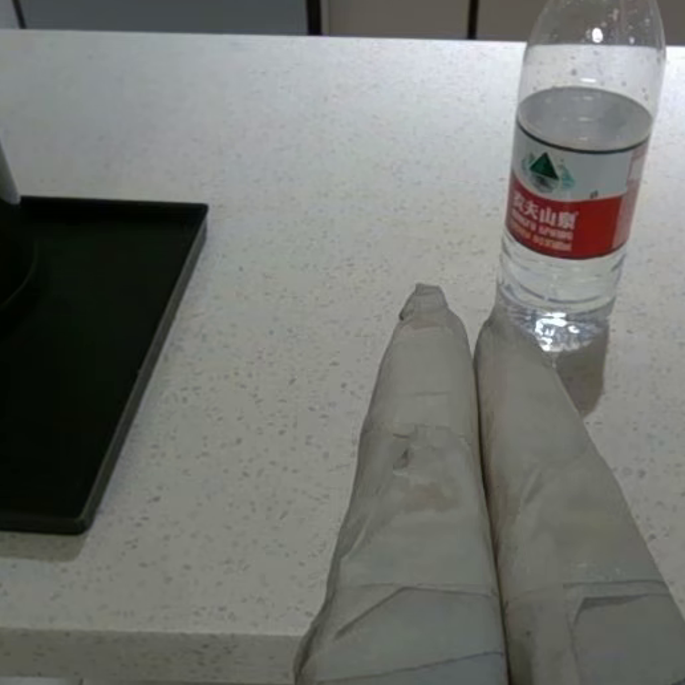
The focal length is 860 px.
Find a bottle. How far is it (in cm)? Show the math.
Pixel: (590, 84)
Edge pixels: (517, 124), (646, 143)
Apparent span = sqrt((646 - 517)^2 + (143 - 124)^2) = 130 px
True span ≈ 5.8 cm
Depth = focal length * true span / apparent span = 860 * 5.8 / 130 = 38.4 cm
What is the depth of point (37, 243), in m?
0.51
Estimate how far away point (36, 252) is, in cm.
48.0
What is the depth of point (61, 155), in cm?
58.7
